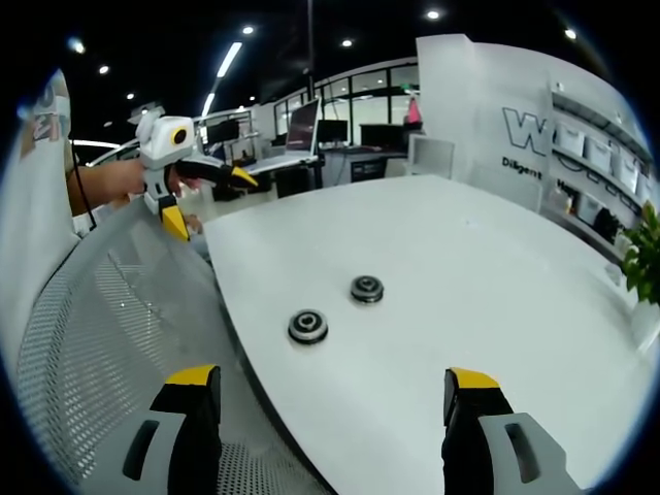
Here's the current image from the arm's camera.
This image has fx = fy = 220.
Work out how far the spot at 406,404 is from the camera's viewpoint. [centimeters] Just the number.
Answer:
16.2
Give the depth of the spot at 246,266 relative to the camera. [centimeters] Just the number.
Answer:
35.1
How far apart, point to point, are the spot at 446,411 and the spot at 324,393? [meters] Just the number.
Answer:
0.128
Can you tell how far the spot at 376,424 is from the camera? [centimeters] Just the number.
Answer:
14.9
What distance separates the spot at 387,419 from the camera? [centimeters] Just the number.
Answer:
15.2
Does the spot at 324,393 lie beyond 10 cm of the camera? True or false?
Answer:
True.
